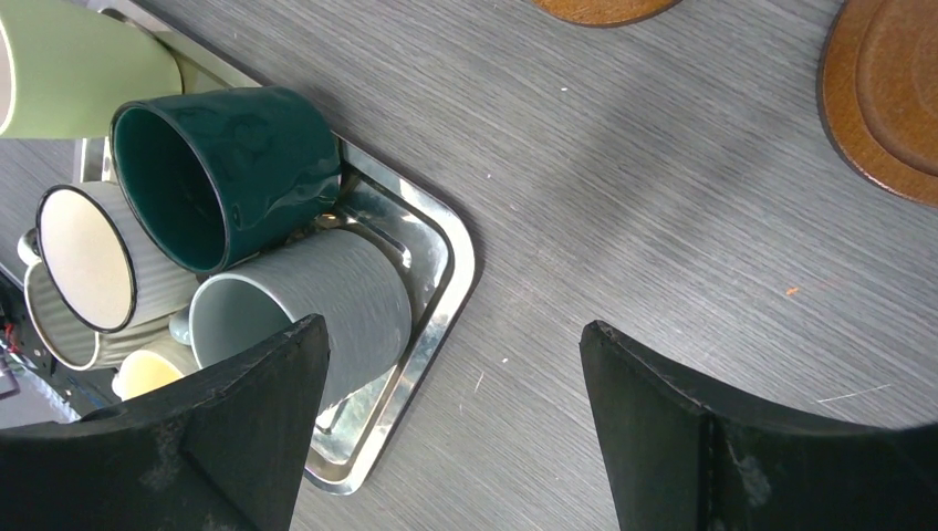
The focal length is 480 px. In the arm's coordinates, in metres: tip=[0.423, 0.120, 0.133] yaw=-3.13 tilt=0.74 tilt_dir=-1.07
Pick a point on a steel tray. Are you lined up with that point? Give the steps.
Steel tray: at (385, 209)
Going straight down, the gripper lands at: (544, 256)
Gap right in the picture: about -0.099 m
Gap up in the picture: about 0.021 m
Picture right, in the arm's axes = (cos(yaw), sin(yaw)) = (cos(-3.13), sin(-3.13)) = (-1.000, -0.012)
Picture up, in the arm's axes = (-sin(yaw), cos(yaw)) = (0.012, -1.000)
Move = gap right * picture right + gap up * picture up = -0.099 * (-1.000, -0.012) + 0.021 * (0.012, -1.000) = (0.099, -0.020) m
Target = tip + move = (0.423, 0.120) + (0.099, -0.020) = (0.522, 0.100) m
Length of the move = sqrt(0.099^2 + (-0.020)^2) = 0.101 m
Lined up (within 0.02 m)? 0.101 >= 0.02, so no
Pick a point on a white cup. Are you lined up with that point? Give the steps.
White cup: at (122, 284)
Going straight down, the gripper lands at: (544, 256)
Gap right in the picture: about -0.216 m
Gap up in the picture: about -0.016 m
Picture right, in the arm's axes = (cos(yaw), sin(yaw)) = (cos(-3.13), sin(-3.13)) = (-1.000, -0.012)
Picture up, in the arm's axes = (-sin(yaw), cos(yaw)) = (0.012, -1.000)
Move = gap right * picture right + gap up * picture up = -0.216 * (-1.000, -0.012) + (-0.016) * (0.012, -1.000) = (0.216, 0.019) m
Target = tip + move = (0.423, 0.120) + (0.216, 0.019) = (0.639, 0.139) m
Length of the move = sqrt(0.216^2 + 0.019^2) = 0.217 m
Lined up (within 0.02 m)? 0.217 >= 0.02, so no
